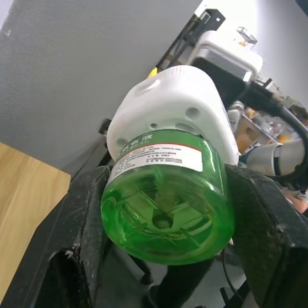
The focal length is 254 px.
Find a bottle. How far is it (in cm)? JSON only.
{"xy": [165, 203], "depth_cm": 8.0}
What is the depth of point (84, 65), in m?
0.700
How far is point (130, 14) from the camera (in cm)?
66.0
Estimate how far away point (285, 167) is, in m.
0.302
